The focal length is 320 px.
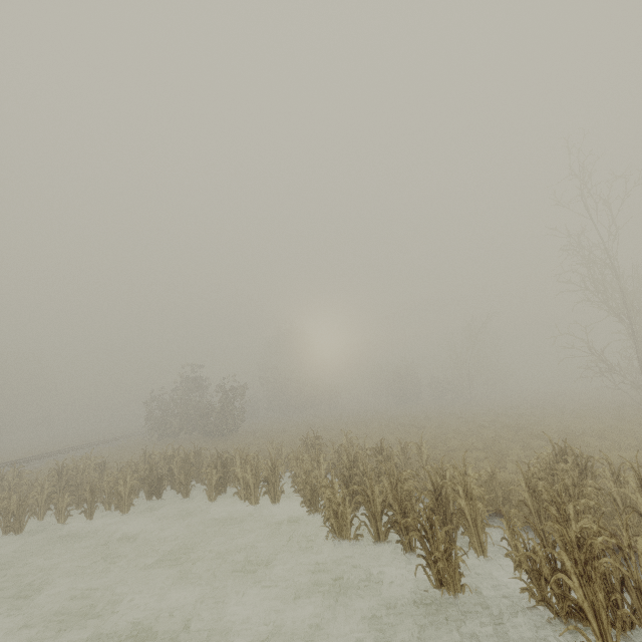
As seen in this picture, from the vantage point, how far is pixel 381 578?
22.8 ft

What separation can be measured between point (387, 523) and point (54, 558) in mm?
9823

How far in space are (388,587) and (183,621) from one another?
13.8 ft

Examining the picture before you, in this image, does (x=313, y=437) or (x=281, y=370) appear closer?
(x=313, y=437)

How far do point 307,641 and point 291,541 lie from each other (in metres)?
3.72

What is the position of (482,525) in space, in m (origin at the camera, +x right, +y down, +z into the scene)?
(3.31, 4.20, 6.61)

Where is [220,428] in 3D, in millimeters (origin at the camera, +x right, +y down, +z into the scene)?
(-9019, 9648, 28719)

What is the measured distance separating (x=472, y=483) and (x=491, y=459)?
455 centimetres

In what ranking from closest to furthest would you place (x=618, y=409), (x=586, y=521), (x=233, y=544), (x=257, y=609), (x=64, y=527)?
1. (x=586, y=521)
2. (x=257, y=609)
3. (x=233, y=544)
4. (x=64, y=527)
5. (x=618, y=409)

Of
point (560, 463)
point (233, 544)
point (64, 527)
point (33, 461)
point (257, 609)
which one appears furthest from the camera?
point (33, 461)

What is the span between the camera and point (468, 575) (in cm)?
651

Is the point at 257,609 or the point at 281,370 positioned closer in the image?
the point at 257,609

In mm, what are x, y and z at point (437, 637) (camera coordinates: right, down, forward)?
(1899, 5142, 5215)

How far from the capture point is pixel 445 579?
558cm

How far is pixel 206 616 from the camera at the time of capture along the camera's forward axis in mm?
6531

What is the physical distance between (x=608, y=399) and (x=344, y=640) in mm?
33967

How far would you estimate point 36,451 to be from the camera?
30.9 m

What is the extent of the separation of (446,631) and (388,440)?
12.0 meters

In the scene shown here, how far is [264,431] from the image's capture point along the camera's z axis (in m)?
31.5

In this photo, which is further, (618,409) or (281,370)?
(281,370)

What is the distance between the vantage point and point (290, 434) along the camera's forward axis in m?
25.2

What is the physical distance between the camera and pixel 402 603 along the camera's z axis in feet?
20.0

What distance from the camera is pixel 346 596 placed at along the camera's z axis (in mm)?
6594
